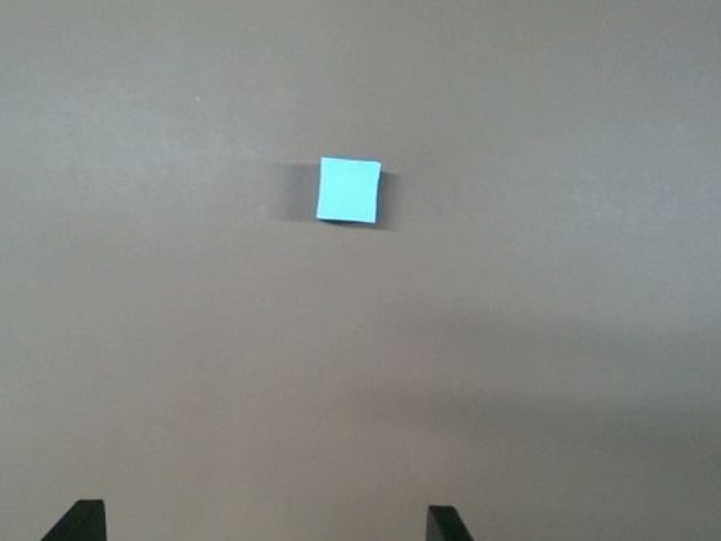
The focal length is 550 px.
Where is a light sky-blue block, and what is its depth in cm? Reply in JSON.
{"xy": [347, 190], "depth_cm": 54.2}
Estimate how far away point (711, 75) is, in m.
0.56
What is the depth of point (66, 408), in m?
0.66
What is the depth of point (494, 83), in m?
0.57
